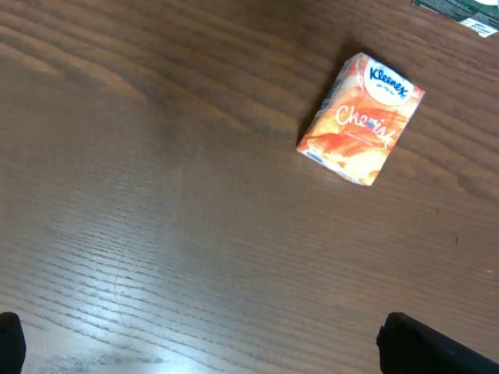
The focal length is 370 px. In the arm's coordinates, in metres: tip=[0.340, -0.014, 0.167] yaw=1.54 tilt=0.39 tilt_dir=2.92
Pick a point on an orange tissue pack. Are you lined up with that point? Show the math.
Orange tissue pack: at (372, 101)
Going straight down, the gripper lands at: (176, 232)
Gap right in the picture ≈ 0.125 m
Gap up in the picture ≈ 0.091 m
Picture right, in the arm's axes = (cos(yaw), sin(yaw)) = (cos(1.54), sin(1.54)) = (0.031, 1.000)
Picture up, in the arm's axes = (-sin(yaw), cos(yaw)) = (-1.000, 0.031)
Move = gap right × picture right + gap up × picture up = 0.125 × (0.031, 1.000) + 0.091 × (-1.000, 0.031) = (-0.087, 0.128) m
Goal = tip + move = (0.340, -0.014) + (-0.087, 0.128) = (0.253, 0.114) m
Distance to move = √((-0.087)² + 0.128²) = 0.155 m
Lined up (within 0.02 m)? 0.155 ≥ 0.02, so no
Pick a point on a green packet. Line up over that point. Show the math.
Green packet: at (486, 14)
Going straight down, the gripper lands at: (176, 232)
Gap right in the picture ≈ 0.206 m
Gap up in the picture ≈ 0.152 m
Picture right, in the arm's axes = (cos(yaw), sin(yaw)) = (cos(1.54), sin(1.54)) = (0.031, 1.000)
Picture up, in the arm's axes = (-sin(yaw), cos(yaw)) = (-1.000, 0.031)
Move = gap right × picture right + gap up × picture up = 0.206 × (0.031, 1.000) + 0.152 × (-1.000, 0.031) = (-0.146, 0.211) m
Goal = tip + move = (0.340, -0.014) + (-0.146, 0.211) = (0.194, 0.197) m
Distance to move = √((-0.146)² + 0.211²) = 0.257 m
Already lined up (within 0.02 m)? 0.257 ≥ 0.02, so no
